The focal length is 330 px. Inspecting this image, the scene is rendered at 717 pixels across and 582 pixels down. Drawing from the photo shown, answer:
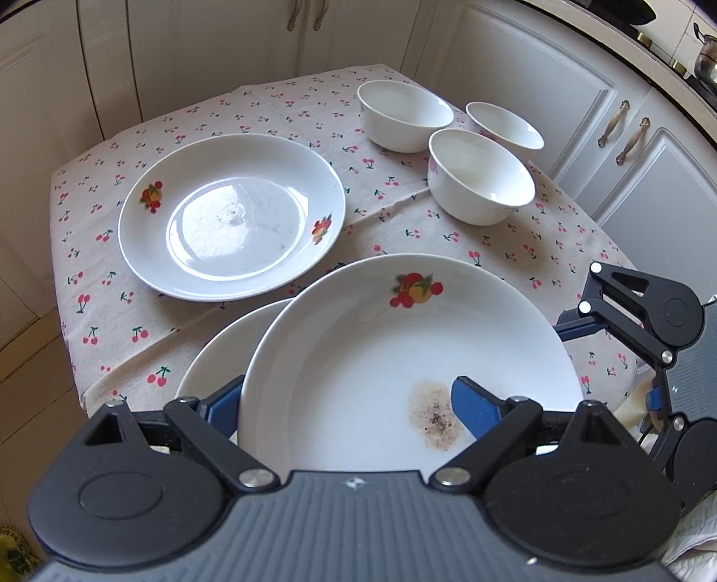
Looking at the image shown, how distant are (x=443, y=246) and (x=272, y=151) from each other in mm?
173

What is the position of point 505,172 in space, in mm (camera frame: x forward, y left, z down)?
(296, -152, -130)

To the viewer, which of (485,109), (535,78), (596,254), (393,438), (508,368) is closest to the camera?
(393,438)

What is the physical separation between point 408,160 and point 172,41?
49.1 cm

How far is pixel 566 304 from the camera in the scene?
0.891ft

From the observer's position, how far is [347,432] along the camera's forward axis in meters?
0.143

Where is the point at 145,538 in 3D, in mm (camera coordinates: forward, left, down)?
(38, 36, 41)

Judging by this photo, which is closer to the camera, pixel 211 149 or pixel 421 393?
pixel 421 393

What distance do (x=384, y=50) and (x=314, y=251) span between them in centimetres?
82.7

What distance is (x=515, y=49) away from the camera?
0.550 metres

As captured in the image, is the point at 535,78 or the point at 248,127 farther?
the point at 535,78

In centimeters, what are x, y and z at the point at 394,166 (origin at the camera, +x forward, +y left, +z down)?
(32.4, -4.1, -13.9)

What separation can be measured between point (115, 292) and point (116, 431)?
0.172 m

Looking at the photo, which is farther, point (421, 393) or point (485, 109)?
point (485, 109)

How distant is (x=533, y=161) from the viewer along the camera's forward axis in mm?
703

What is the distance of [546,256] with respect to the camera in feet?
0.980

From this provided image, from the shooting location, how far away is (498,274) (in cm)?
27.3

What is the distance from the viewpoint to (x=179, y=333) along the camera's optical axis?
20.0 centimetres

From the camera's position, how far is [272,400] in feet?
0.429

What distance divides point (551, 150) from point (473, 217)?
60.4 cm

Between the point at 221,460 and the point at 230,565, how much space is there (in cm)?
3.1

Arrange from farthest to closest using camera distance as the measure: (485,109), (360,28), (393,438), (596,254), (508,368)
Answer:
(360,28) → (485,109) → (596,254) → (508,368) → (393,438)

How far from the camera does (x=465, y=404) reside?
0.430 feet
